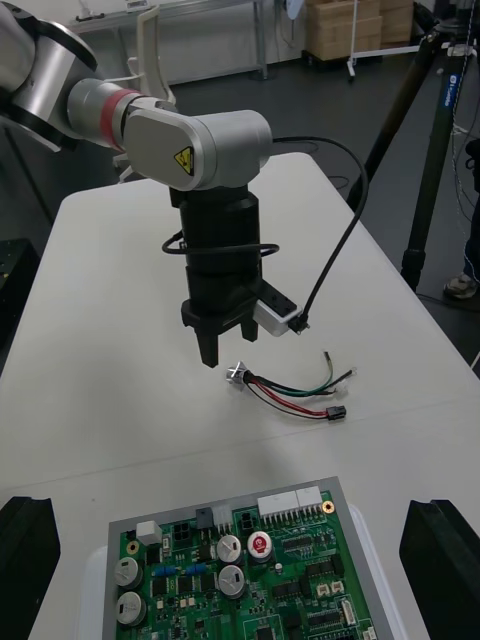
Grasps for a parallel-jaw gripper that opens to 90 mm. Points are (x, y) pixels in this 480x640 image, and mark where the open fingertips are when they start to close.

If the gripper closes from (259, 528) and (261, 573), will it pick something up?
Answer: Yes

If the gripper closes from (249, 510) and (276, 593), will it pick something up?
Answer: Yes

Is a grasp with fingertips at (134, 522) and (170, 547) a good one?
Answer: Yes

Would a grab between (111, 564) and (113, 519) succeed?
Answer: No

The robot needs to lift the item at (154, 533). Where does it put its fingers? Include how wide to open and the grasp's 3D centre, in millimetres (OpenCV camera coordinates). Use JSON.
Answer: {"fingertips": [[151, 558], [152, 513]], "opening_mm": 32, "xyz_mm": [-64, 165, 301]}

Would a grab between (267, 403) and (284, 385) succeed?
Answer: Yes

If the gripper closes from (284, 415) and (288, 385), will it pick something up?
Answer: Yes

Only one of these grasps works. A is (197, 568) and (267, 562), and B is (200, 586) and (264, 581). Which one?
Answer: B

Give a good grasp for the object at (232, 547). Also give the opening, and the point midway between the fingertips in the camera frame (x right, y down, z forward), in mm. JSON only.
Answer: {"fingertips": [[227, 528], [238, 612]], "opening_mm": 53, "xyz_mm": [-1, 178, 281]}

